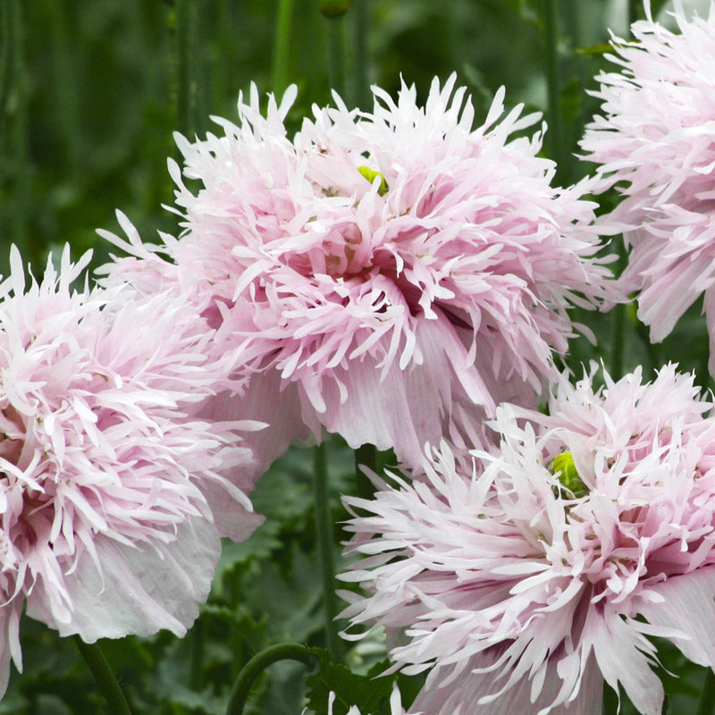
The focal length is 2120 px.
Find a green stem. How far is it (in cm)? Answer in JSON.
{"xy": [325, 547], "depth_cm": 52.2}
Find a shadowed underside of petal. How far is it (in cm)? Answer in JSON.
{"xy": [136, 586], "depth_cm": 38.8}
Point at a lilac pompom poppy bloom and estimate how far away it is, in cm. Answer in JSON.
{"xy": [380, 263], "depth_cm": 43.0}
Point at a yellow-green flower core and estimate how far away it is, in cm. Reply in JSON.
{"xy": [568, 475], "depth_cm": 39.7}
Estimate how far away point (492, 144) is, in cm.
43.6
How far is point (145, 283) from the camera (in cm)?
45.0
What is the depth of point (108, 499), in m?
0.40
